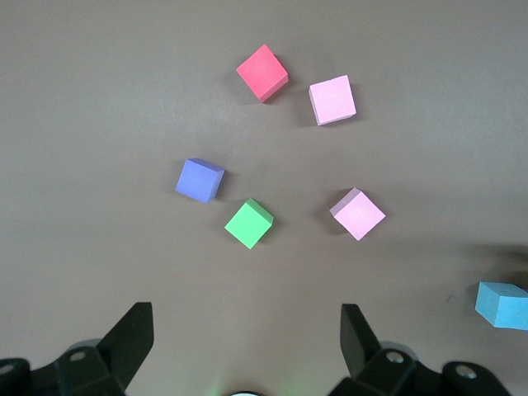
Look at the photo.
- whats the distance gripper tips -> the pink block at [262, 73]
I need it in inches.
- 17.3 inches
- fingertips to the pink cube at [356, 212], forward component along the approach axis only, in inches?
- 14.9 inches
- Tell me the sideways distance I'd have to cover to line up with the blue block at [200, 177]. I need it in inches.
- left: 4.1 inches
- What's the sideways correction so the jaws line up with the pink cube at [356, 212], in inches?
- right: 6.4 inches
- how much further does the gripper need to advance to be level with the green block at [250, 223]
I need it in inches.
- 15.4 inches
